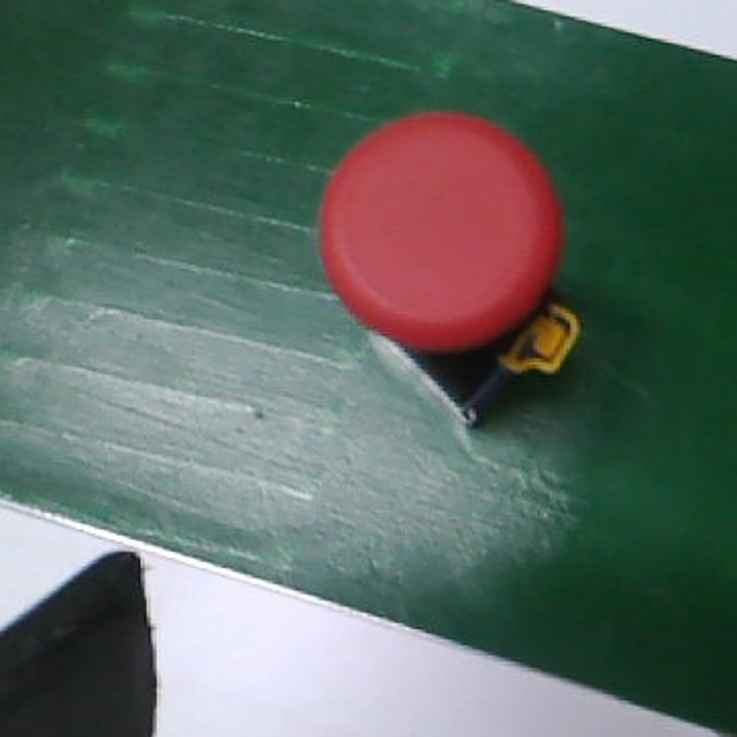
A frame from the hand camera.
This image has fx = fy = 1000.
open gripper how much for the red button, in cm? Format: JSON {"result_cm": 3.8}
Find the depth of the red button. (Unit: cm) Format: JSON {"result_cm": 15.8}
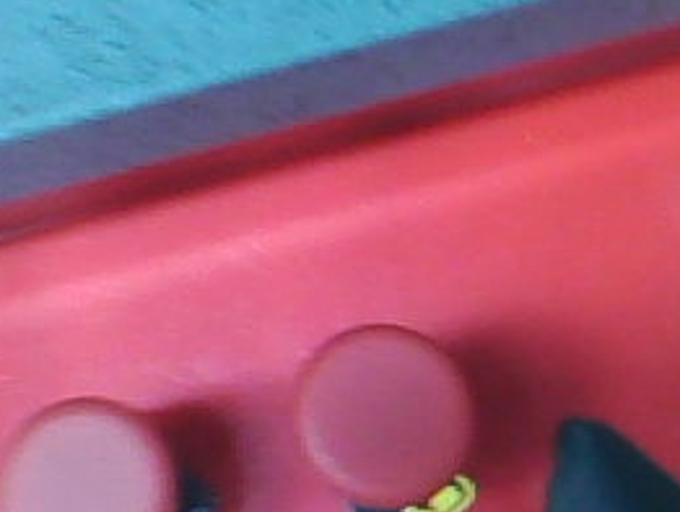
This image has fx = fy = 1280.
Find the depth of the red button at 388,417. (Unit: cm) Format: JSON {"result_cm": 26.9}
